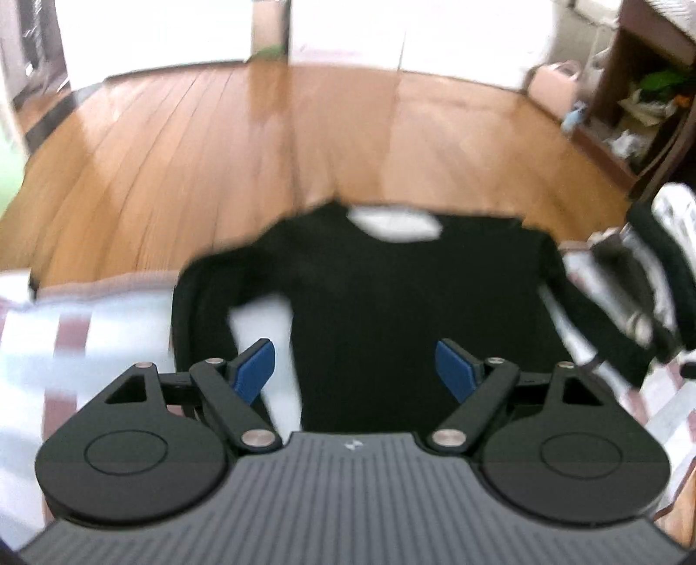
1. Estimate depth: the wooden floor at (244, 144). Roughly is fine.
0.64 m or so.
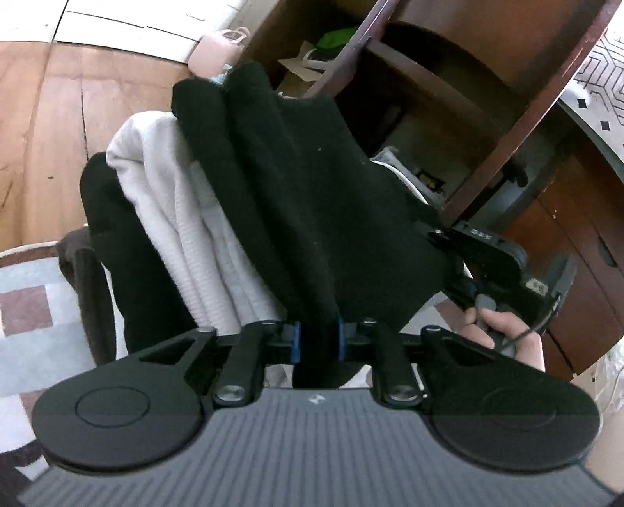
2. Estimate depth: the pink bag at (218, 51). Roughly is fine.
0.87 m or so.
